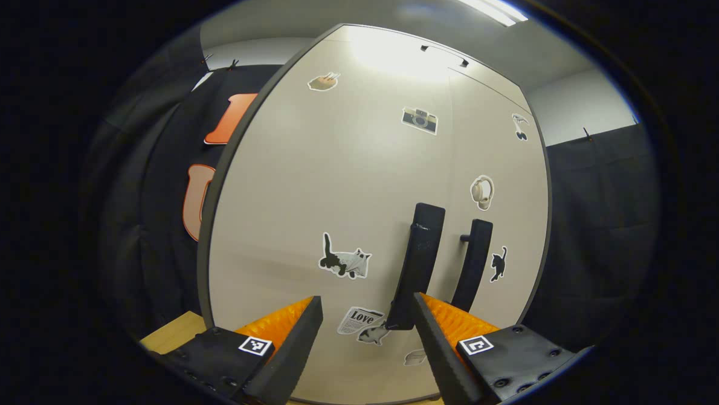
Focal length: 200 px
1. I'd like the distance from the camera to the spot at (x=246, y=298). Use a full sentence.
The spot at (x=246, y=298) is at a depth of 16.6 cm.
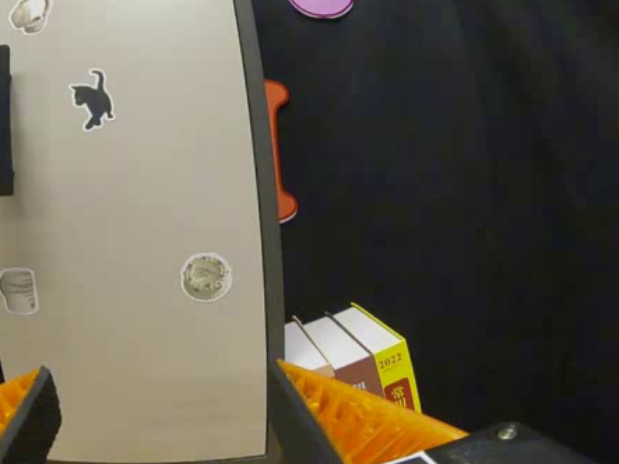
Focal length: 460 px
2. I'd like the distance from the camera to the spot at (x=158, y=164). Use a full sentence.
The spot at (x=158, y=164) is at a depth of 34.8 cm.
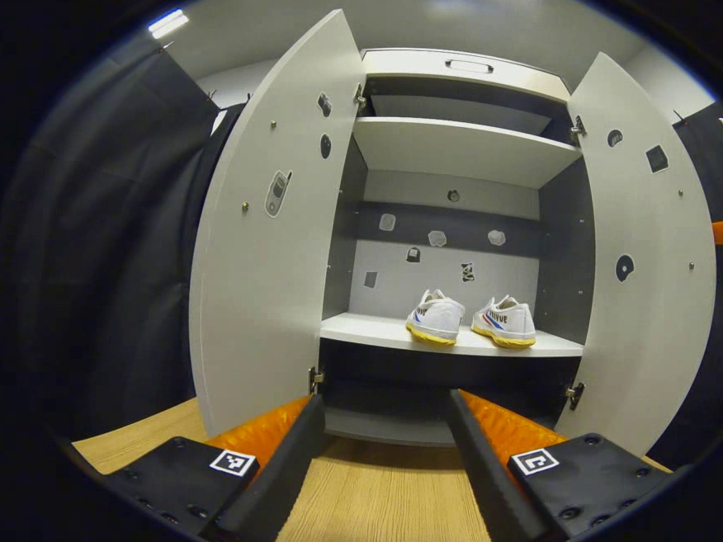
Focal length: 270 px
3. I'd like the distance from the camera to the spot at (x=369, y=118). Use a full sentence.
The spot at (x=369, y=118) is at a depth of 46.8 cm.
